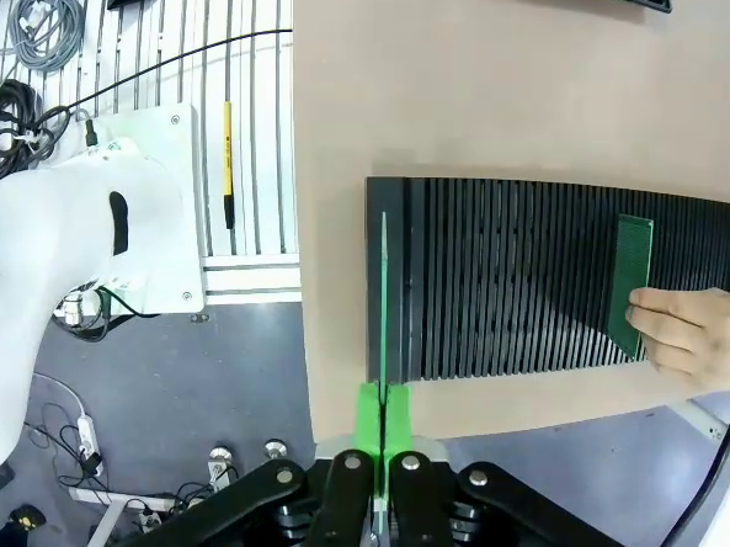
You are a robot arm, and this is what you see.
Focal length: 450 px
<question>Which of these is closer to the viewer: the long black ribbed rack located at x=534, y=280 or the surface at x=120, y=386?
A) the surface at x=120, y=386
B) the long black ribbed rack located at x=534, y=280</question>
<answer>B)</answer>
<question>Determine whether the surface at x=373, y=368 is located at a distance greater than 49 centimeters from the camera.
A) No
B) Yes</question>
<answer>A)</answer>
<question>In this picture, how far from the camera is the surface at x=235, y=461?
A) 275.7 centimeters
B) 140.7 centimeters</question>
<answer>B)</answer>
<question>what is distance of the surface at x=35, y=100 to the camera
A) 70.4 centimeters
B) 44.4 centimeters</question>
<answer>B)</answer>
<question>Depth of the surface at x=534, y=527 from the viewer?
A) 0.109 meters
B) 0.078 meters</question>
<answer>B)</answer>
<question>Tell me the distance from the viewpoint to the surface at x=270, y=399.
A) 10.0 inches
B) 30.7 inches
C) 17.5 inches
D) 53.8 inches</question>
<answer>D)</answer>
